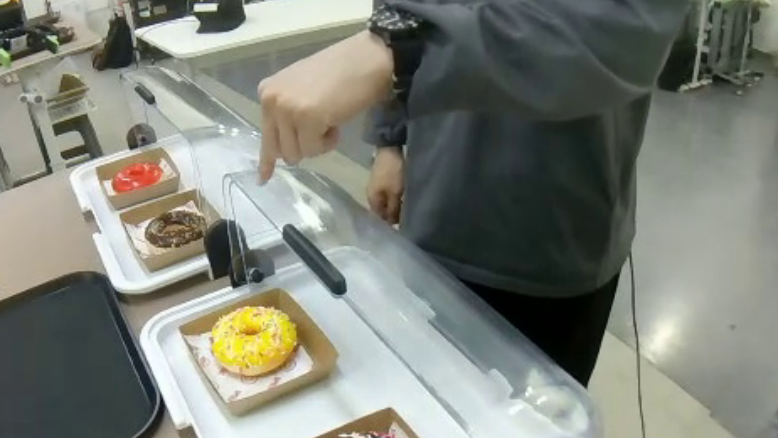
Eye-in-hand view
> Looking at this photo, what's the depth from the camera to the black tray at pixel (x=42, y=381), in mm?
Estimated at 660 mm.
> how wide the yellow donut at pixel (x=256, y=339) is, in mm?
About 89 mm.
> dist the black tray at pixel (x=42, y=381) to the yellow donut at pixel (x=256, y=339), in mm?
Close to 264 mm.
